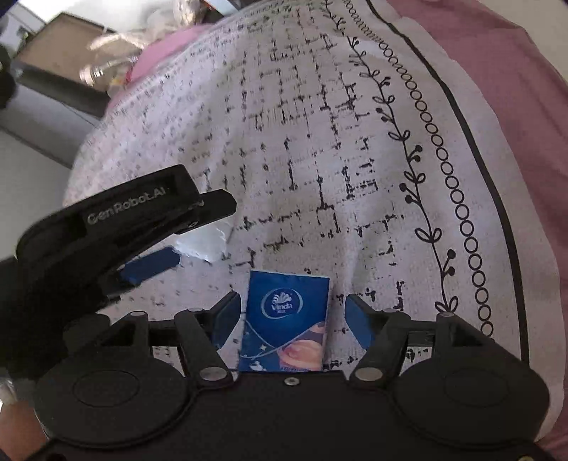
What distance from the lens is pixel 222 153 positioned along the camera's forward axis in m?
0.234

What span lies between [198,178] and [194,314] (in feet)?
0.579

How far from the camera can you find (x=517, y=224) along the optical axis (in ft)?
0.418

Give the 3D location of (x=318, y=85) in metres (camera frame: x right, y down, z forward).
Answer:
(0.024, -0.137, 0.218)

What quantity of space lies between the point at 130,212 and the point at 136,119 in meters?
0.412

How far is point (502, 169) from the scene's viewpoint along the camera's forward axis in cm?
14.0

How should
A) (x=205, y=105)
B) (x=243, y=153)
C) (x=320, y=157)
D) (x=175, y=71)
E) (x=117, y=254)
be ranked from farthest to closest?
(x=175, y=71) → (x=205, y=105) → (x=243, y=153) → (x=320, y=157) → (x=117, y=254)

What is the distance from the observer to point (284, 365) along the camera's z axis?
0.461 feet

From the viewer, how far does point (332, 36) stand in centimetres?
23.9

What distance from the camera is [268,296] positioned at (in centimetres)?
15.5

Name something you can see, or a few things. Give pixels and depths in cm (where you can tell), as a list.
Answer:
- bedspread (320, 142): 19.8 cm
- cardboard box (60, 46)
- clear plastic packet (206, 245)

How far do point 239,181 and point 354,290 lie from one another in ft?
0.420

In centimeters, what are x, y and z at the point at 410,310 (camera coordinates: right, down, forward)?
(7.1, 4.6, 14.3)

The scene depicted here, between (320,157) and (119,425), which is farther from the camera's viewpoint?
(320,157)

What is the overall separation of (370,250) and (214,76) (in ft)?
0.979

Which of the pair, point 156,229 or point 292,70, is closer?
point 156,229

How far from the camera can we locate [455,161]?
156 millimetres

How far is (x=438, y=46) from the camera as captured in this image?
18.3cm
